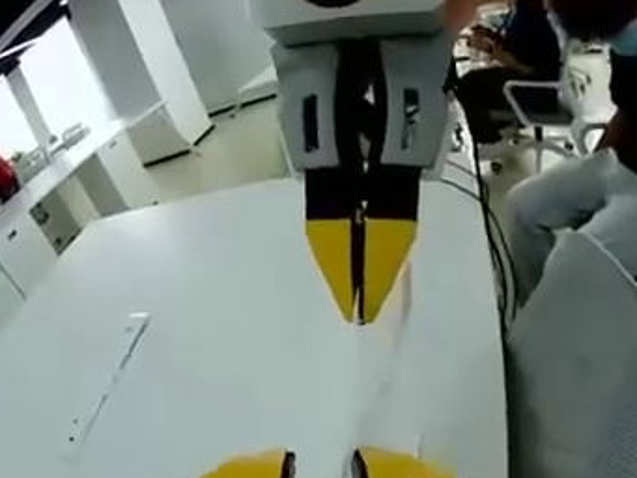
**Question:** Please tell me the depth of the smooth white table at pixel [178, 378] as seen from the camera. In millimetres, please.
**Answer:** 521 mm

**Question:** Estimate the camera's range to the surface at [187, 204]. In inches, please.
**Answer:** 40 in

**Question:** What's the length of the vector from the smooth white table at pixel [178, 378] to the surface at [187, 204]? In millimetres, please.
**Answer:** 594 mm

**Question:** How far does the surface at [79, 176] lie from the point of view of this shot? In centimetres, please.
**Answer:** 277 cm

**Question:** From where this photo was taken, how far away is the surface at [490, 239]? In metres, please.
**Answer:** 0.58 m

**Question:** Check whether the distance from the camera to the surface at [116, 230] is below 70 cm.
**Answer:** no

